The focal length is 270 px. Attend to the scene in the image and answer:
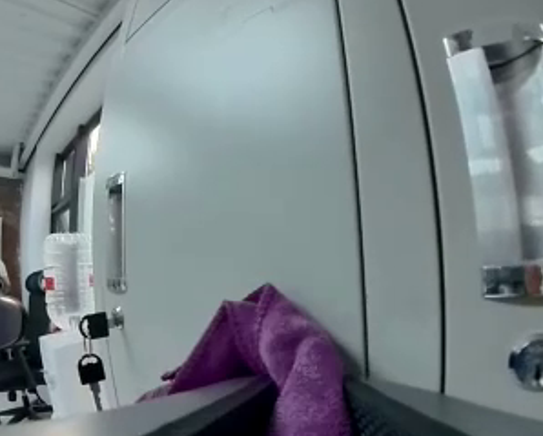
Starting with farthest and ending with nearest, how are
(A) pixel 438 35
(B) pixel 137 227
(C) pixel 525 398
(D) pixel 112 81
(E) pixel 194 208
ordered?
(D) pixel 112 81 → (B) pixel 137 227 → (E) pixel 194 208 → (A) pixel 438 35 → (C) pixel 525 398

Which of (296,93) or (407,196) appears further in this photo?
(296,93)

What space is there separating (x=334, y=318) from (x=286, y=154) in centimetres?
7.8

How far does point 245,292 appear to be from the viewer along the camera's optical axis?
0.451ft

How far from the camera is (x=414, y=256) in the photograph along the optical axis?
0.091m

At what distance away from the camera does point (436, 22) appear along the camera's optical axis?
91mm

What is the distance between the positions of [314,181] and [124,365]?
0.770ft

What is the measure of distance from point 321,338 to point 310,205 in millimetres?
56

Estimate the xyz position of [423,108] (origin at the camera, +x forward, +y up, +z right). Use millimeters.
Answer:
(93, 43, 58)

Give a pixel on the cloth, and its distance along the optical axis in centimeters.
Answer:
(292, 400), 8.2 centimeters

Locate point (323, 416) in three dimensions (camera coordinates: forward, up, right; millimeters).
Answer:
(75, -64, 15)

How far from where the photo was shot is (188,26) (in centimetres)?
20.6

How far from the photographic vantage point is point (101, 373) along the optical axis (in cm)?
20.7

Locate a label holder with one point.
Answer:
(518,172)

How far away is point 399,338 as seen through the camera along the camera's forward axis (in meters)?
0.090

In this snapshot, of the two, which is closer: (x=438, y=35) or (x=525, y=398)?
(x=525, y=398)

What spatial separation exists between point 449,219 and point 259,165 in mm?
92

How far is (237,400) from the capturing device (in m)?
0.081

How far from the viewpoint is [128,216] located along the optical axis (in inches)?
8.78
